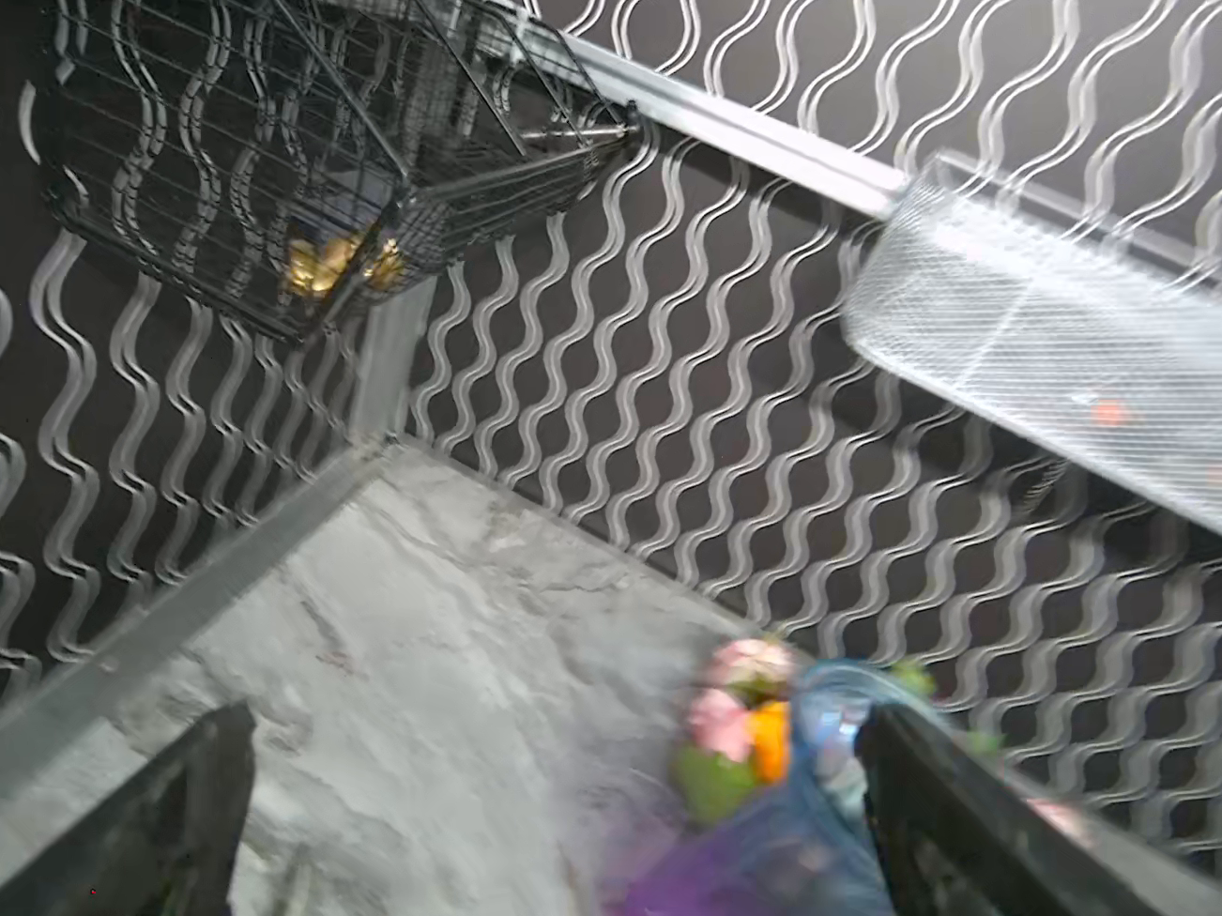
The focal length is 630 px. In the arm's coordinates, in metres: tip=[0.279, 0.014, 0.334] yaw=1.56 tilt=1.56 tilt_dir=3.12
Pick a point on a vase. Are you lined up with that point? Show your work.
Vase: at (766, 859)
Spot straight below the gripper: below the image
Gap right in the image ≈ 0.159 m
Gap up in the image ≈ 0.098 m
Image right, in the arm's axes = (cos(yaw), sin(yaw)) = (cos(1.56), sin(1.56)) = (0.011, 1.000)
Image up, in the arm's axes = (-sin(yaw), cos(yaw)) = (-1.000, 0.011)
Move = gap right * image right + gap up * image up = 0.159 * (0.011, 1.000) + 0.098 * (-1.000, 0.011) = (-0.096, 0.160) m
New position = tip + move = (0.279, 0.014) + (-0.096, 0.160) = (0.183, 0.174) m
Distance to move = sqrt((-0.096)^2 + 0.160^2) = 0.187 m
Lined up (within 0.02 m)? 0.187 >= 0.02, so no
